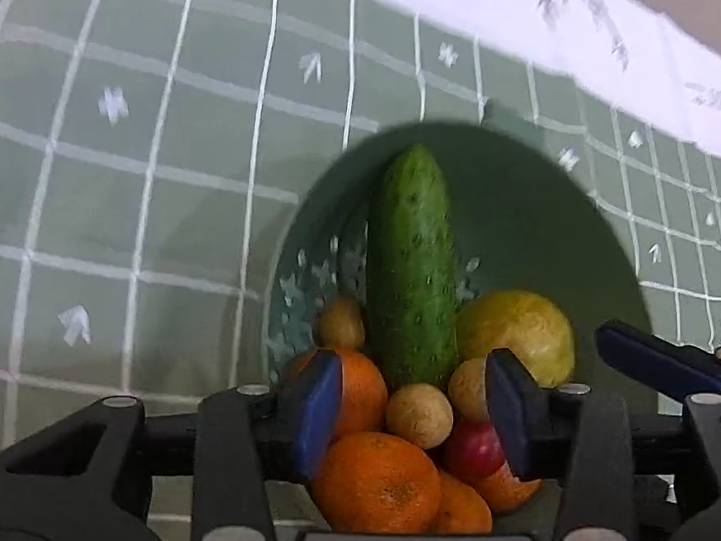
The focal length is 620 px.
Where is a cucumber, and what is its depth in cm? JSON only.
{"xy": [411, 249], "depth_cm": 24.5}
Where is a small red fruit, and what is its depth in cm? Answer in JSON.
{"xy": [470, 453], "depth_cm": 23.9}
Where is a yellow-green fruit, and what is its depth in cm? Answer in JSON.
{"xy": [526, 323], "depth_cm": 26.9}
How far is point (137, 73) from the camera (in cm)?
26.3
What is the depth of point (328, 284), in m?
0.287
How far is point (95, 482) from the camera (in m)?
0.067
